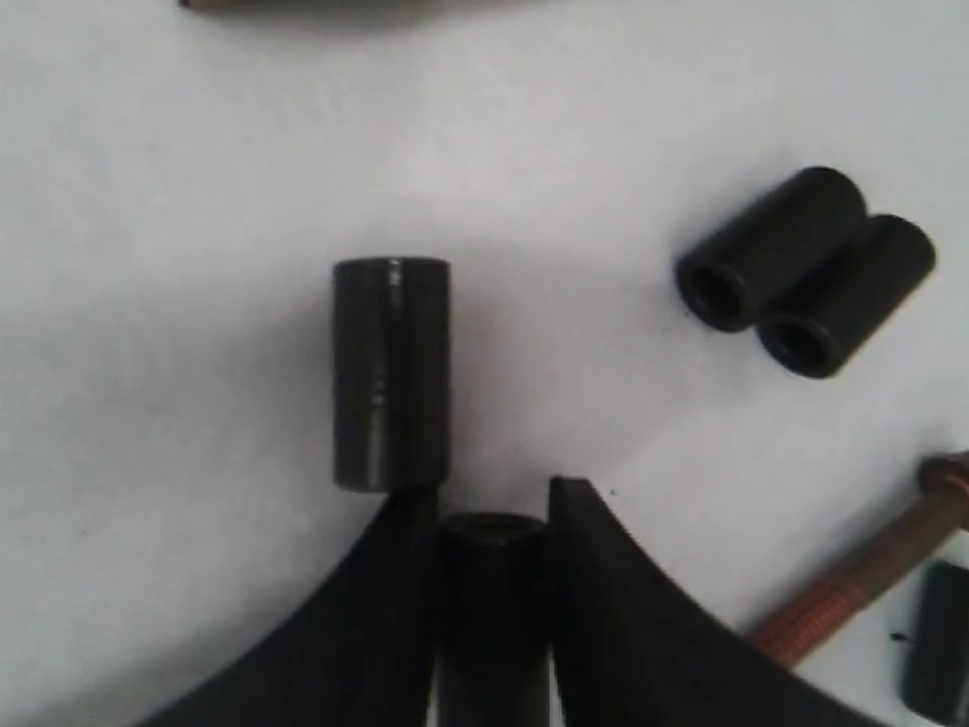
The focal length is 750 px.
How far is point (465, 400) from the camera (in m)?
0.125
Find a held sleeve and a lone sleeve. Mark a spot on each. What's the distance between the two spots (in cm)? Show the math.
Held sleeve: at (492, 606), depth ≈ 10.3 cm
Lone sleeve: at (391, 371), depth ≈ 10.5 cm
Difference across the image ≈ 3.5 cm
Depth difference = 10.5 - 10.3 = 0.2 cm
Straight-line distance = √(difference across the image² + depth difference²) = √(3.5² + 0.2²) = 3.5 cm
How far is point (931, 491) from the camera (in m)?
0.161
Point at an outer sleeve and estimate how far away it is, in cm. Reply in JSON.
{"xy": [939, 652], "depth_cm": 15.7}
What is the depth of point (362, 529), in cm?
11.9
